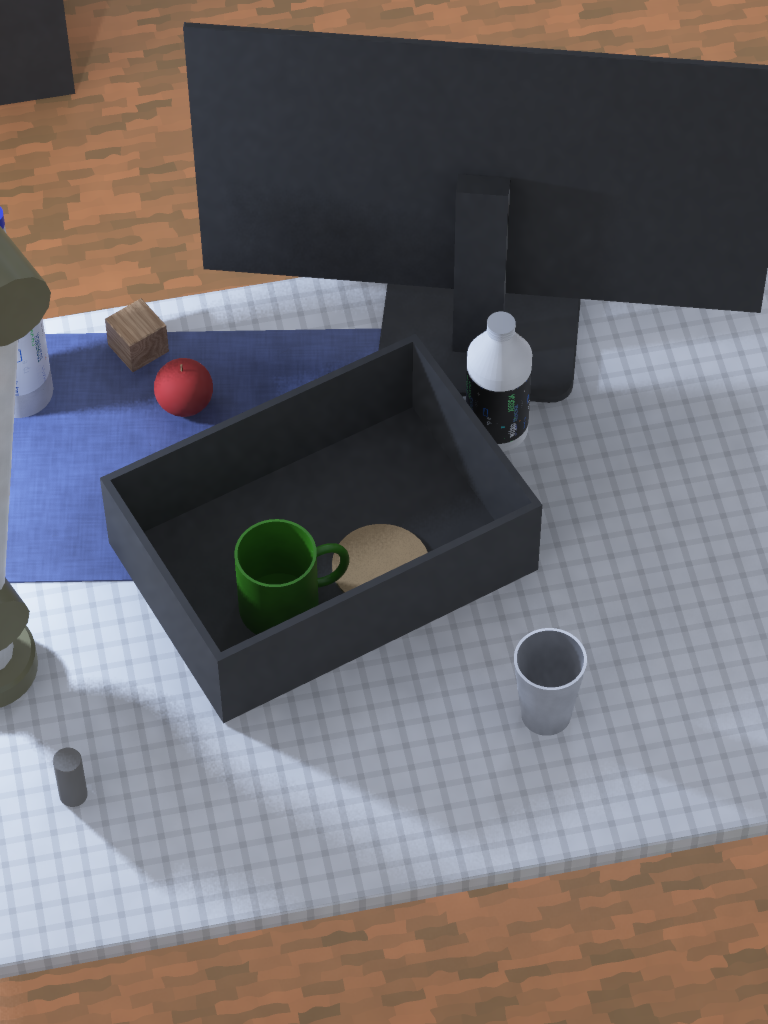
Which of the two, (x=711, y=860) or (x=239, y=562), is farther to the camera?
(x=711, y=860)

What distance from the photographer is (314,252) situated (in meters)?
3.278

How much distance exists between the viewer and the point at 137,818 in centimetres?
302.9

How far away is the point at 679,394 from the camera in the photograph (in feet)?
10.933

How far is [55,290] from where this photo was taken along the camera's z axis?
14.973 feet

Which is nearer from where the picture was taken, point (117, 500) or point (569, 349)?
point (117, 500)

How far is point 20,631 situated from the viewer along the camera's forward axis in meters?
3.034

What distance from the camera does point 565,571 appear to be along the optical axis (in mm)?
3198

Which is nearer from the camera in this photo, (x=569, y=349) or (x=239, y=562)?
(x=239, y=562)

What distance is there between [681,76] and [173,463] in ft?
2.181

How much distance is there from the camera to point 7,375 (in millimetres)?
2744

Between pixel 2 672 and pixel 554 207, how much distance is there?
29.80 inches

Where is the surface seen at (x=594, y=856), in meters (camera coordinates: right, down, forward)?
(0.211, 0.345, 3.005)

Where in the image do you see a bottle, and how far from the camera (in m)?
(500, 380), 3.183 m

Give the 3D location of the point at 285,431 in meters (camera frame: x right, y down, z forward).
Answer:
(-0.106, -0.086, 3.222)

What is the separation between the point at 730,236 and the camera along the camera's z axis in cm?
318.3

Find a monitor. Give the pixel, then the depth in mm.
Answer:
[481,180], 3140 mm

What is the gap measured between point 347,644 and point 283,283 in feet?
1.701

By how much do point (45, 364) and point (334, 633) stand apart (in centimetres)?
47.6
